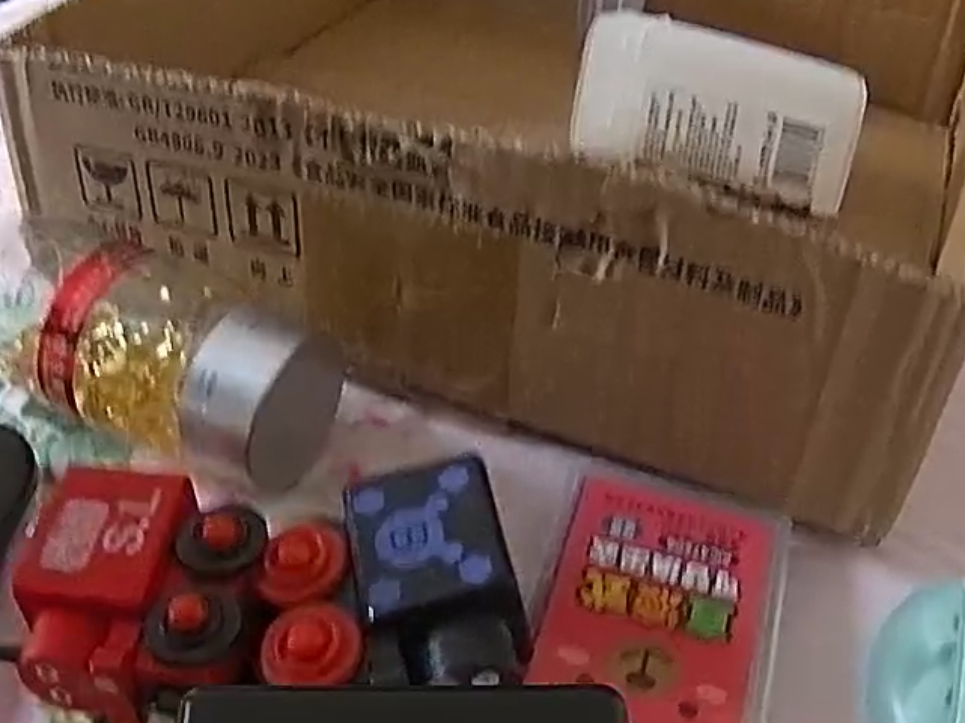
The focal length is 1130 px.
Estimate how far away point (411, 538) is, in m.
0.214
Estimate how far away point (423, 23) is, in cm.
42.1
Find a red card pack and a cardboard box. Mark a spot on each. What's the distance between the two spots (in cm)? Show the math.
Red card pack: at (667, 582), depth ≈ 23.9 cm
Cardboard box: at (333, 133), depth ≈ 24.1 cm
Gap across the image ≈ 12.3 cm
Depth gap = 24.1 − 23.9 = 0.2 cm
Distance = √(gap across the image² + depth gap²) = √(12.3² + 0.2²) = 12.3 cm
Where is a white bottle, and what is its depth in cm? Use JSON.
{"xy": [717, 106], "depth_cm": 29.8}
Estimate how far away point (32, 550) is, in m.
0.219
